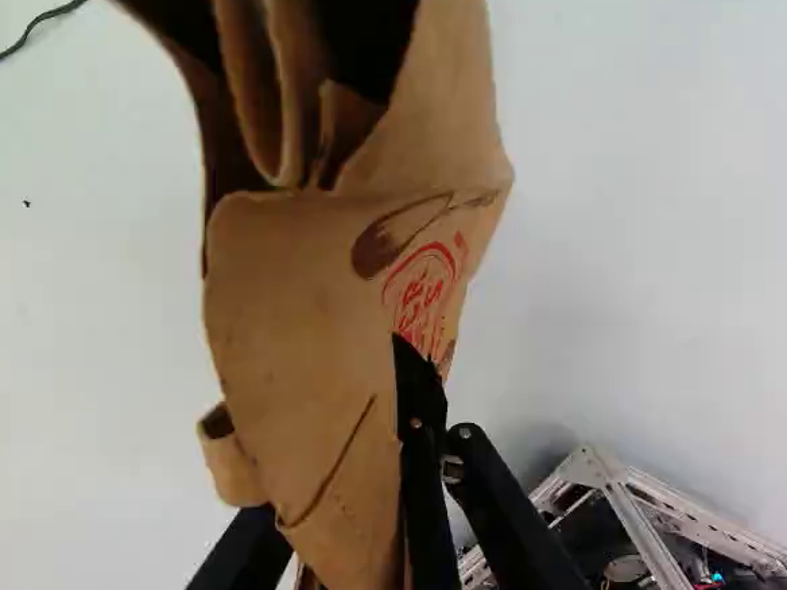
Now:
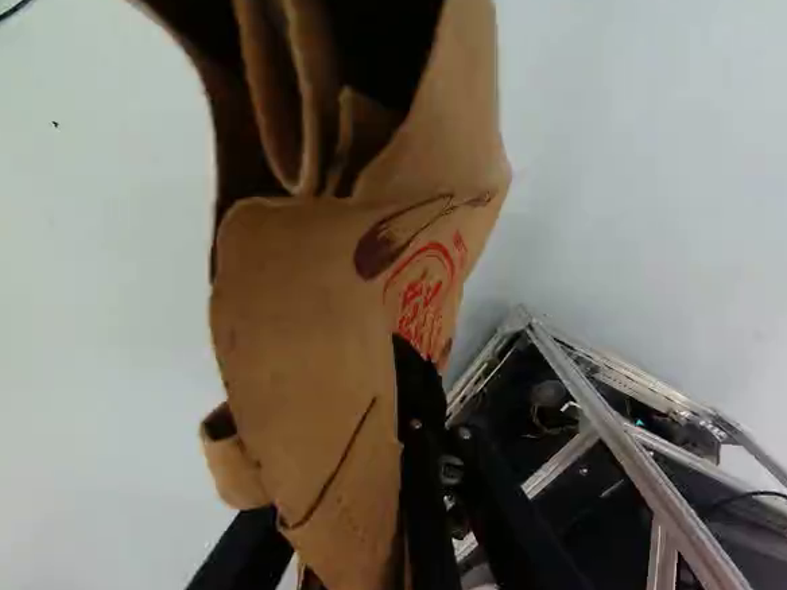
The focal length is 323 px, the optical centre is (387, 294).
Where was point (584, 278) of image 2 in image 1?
[663, 404]
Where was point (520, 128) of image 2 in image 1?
[600, 234]
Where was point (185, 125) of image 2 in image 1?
[183, 213]
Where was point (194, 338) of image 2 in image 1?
[182, 445]
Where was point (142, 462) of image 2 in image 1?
[117, 565]
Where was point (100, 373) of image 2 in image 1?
[71, 473]
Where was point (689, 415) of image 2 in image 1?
[775, 566]
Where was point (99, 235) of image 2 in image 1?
[74, 327]
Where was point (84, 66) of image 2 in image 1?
[62, 139]
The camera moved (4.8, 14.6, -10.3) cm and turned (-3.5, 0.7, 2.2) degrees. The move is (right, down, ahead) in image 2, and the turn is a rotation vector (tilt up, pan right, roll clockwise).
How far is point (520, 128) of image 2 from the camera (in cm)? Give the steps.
Match in image 1: (600, 234)
Lens distortion: small
Corrected for the turn = (600, 234) rotated by (3.5, -0.7, -2.2) degrees = (594, 206)
Shift in y = 206 − 128 = 78 px
Pixels from centre = 206 − 294 = -88 px
Depth = (focal length × move down − pixels from centre × move ahead) / shift = (323 × 14.6 − (-88) × (-10.3)) / 78 = (4715.8 − 906.4) / 78 = 3809.4 / 78 = 48.8 cm
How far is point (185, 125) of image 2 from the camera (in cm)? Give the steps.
Match in image 1: (183, 213)
Lens distortion: small
Corrected for the turn = (183, 213) rotated by (3.5, -0.7, -2.2) degrees = (171, 199)
Shift in y = 199 − 125 = 74 px
Pixels from centre = 199 − 294 = -95 px
Depth = (focal length × move down − pixels from centre × move ahead) / shift = (323 × 14.6 − (-95) × (-10.3)) / 74 = (4715.8 − 978.5) / 74 = 3737.3 / 74 = 50.5 cm
